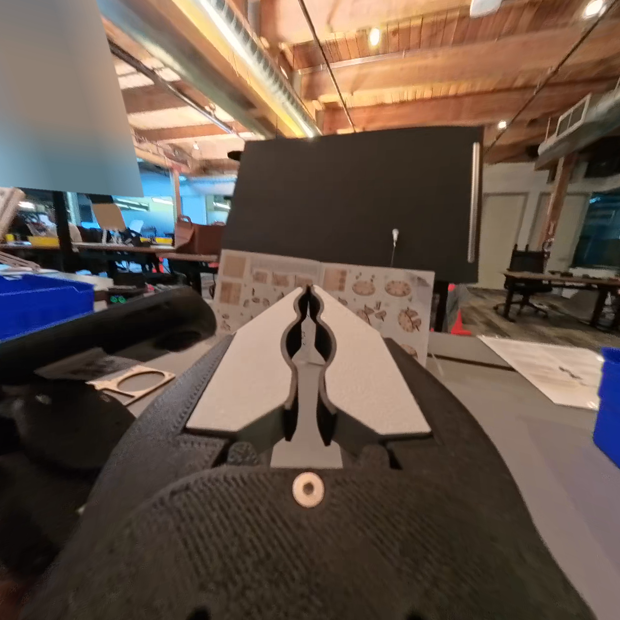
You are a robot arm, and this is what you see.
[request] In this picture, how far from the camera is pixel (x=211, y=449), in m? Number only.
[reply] 0.060
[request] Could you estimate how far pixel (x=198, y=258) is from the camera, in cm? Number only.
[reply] 215.1
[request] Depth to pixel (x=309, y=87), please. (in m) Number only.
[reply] 4.022
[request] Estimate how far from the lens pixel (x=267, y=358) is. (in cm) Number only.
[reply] 8.5
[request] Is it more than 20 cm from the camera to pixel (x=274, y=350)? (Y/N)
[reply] N.
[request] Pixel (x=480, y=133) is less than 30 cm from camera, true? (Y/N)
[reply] N.
